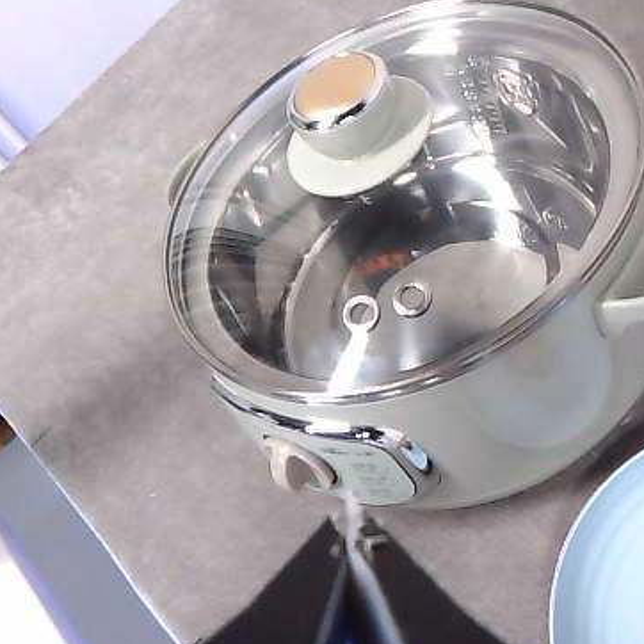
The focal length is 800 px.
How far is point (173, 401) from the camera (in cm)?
54.7
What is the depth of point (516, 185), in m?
0.455
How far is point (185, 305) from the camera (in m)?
0.388
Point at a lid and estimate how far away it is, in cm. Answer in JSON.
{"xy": [410, 205], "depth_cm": 48.7}
